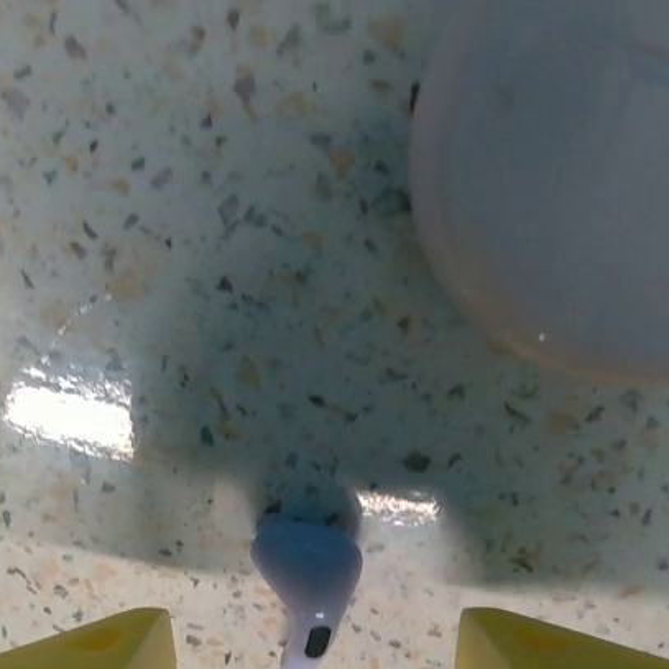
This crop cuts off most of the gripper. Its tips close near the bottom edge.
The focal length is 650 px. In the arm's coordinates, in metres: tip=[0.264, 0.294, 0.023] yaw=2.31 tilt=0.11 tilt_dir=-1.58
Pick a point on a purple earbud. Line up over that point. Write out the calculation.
Purple earbud: at (306, 572)
Going straight down, the gripper lands at: (314, 640)
Offset right in the picture ~ -0.001 m
Offset up in the picture ~ 0.011 m
Picture right, in the arm's axes = (cos(yaw), sin(yaw)) = (cos(2.31), sin(2.31)) = (-0.674, 0.739)
Picture up, in the arm's axes = (-sin(yaw), cos(yaw)) = (-0.739, -0.674)
Move = offset right * picture right + offset up * picture up = -0.001 * (-0.674, 0.739) + 0.011 * (-0.739, -0.674) = (-0.007, -0.008) m
New position = tip + move = (0.264, 0.294) + (-0.007, -0.008) = (0.257, 0.286) m
Length of the move = sqrt((-0.007)**2 + (-0.008)**2) = 0.011 m
Lined up to begin with (within 0.02 m)? 0.011 < 0.02, so yes
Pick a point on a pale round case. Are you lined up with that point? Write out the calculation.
Pale round case: at (632, 181)
Going straight down, the gripper lands at: (314, 640)
Offset right in the picture ~ 0.030 m
Offset up in the picture ~ 0.064 m
Picture right, in the arm's axes = (cos(yaw), sin(yaw)) = (cos(2.31), sin(2.31)) = (-0.674, 0.739)
Picture up, in the arm's axes = (-sin(yaw), cos(yaw)) = (-0.739, -0.674)
Move = offset right * picture right + offset up * picture up = 0.030 * (-0.674, 0.739) + 0.064 * (-0.739, -0.674) = (-0.068, -0.021) m
New position = tip + move = (0.264, 0.294) + (-0.068, -0.021) = (0.196, 0.273) m
Length of the move = sqrt((-0.068)**2 + (-0.021)**2) = 0.071 m
Lined up (within 0.02 m)? 0.071 >= 0.02, so no
